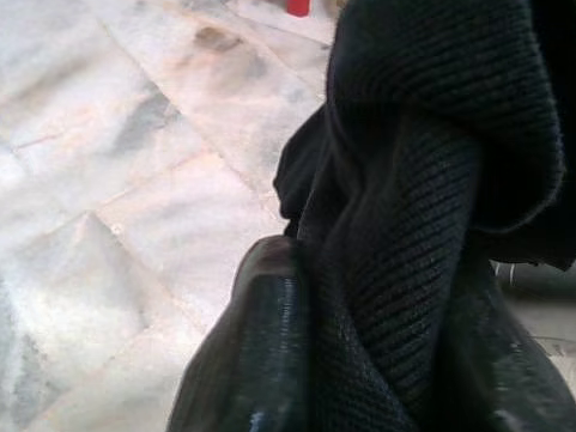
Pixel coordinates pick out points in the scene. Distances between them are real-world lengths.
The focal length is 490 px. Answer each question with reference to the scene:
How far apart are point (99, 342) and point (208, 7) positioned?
34.92 inches

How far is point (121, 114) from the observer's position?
1024mm

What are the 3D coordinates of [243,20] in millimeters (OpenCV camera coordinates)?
(-112, -506, 1272)

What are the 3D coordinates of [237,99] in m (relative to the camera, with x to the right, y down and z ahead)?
(-0.112, -0.265, 1.120)

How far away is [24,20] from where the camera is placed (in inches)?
43.36

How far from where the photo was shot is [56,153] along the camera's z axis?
0.944 m

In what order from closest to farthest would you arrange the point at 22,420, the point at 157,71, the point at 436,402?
the point at 436,402, the point at 22,420, the point at 157,71

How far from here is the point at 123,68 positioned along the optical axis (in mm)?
1090

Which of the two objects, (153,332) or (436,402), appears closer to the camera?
(436,402)

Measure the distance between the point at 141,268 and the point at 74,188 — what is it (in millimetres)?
204

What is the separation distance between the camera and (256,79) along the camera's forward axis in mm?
1170

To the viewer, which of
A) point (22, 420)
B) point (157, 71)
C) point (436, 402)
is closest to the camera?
point (436, 402)

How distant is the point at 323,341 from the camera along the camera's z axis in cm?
6.1

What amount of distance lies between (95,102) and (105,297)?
0.433 m

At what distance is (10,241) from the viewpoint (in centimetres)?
83.9

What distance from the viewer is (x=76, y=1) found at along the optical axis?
46.01 inches

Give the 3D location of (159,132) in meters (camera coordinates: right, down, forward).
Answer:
(-0.262, -0.173, 1.023)

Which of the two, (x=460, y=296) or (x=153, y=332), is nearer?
(x=460, y=296)

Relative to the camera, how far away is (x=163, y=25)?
1.193 metres

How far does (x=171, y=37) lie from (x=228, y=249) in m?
0.576

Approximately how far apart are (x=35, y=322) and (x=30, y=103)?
17.99 inches

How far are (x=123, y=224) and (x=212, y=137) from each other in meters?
0.274

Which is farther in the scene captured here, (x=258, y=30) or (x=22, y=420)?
(x=258, y=30)
